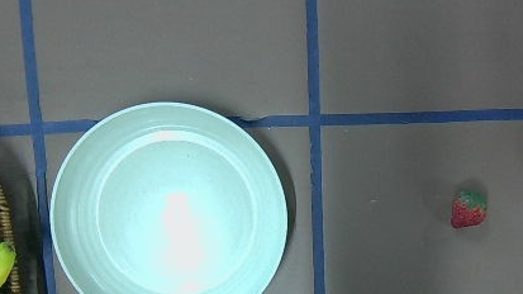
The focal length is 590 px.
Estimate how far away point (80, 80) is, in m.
0.504
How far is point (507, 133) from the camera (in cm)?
53.2
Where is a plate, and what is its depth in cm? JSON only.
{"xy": [169, 202], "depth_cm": 51.4}
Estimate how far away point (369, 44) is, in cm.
51.5
